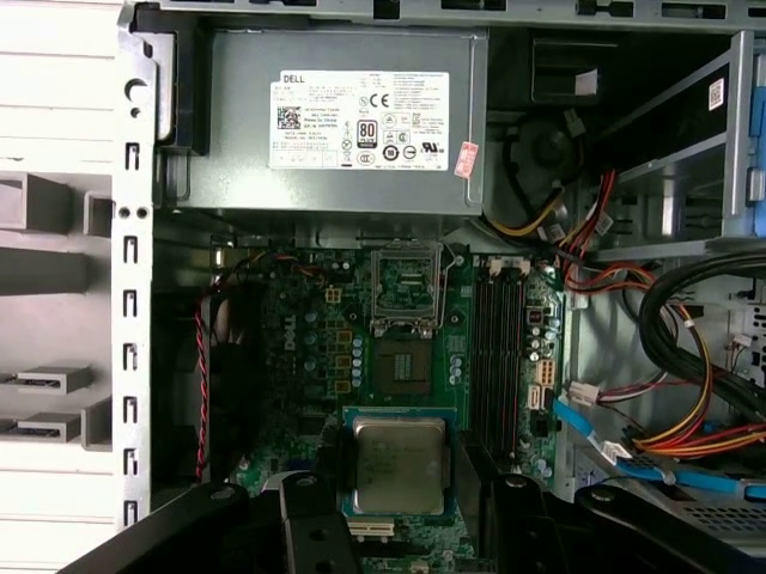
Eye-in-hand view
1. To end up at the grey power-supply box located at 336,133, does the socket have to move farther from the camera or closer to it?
closer
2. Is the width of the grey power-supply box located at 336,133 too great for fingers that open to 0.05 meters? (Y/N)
Y
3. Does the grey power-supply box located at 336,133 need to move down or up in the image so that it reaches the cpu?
down
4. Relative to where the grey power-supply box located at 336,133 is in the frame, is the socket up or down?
down
